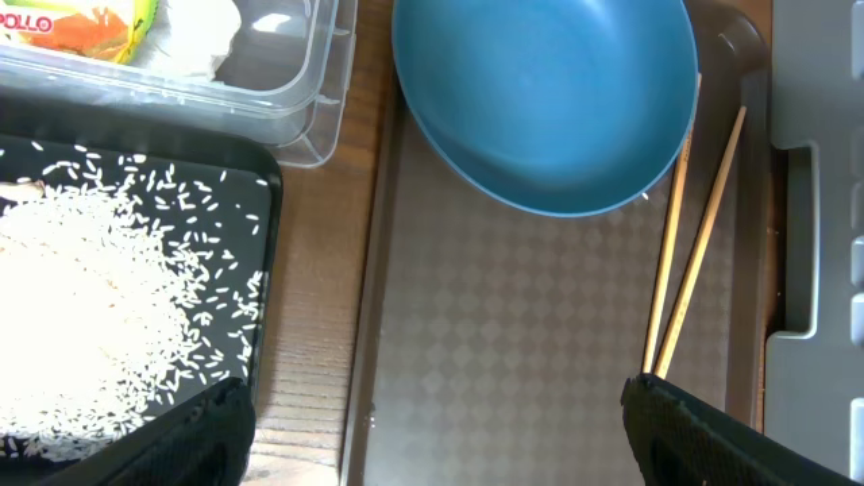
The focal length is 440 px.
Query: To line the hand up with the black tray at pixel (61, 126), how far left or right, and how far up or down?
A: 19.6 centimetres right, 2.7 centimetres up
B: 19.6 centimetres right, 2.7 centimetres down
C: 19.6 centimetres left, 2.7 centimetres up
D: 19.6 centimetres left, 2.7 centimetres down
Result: C
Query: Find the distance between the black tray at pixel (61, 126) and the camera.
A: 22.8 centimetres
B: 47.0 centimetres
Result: A
